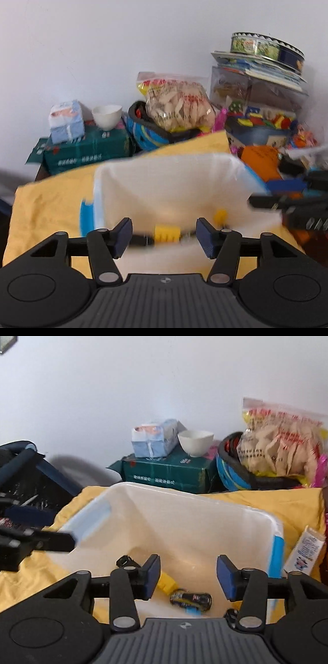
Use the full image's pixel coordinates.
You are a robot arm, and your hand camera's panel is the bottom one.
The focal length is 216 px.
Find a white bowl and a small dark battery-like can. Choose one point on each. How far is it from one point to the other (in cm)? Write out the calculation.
White bowl: pixel (196, 441), depth: about 55.7 cm
Small dark battery-like can: pixel (192, 599), depth: about 30.9 cm
Difference across the image: about 32.1 cm
Depth difference = 55.7 - 30.9 = 24.8 cm
Distance = sqrt(difference across the image^2 + depth difference^2) = sqrt(32.1^2 + 24.8^2) = 40.6 cm
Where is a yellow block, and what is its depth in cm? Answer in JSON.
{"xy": [167, 582], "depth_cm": 32.7}
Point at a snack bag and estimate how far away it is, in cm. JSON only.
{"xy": [281, 445], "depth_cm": 44.7}
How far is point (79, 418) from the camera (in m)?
0.819
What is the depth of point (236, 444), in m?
0.541
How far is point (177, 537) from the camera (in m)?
0.365
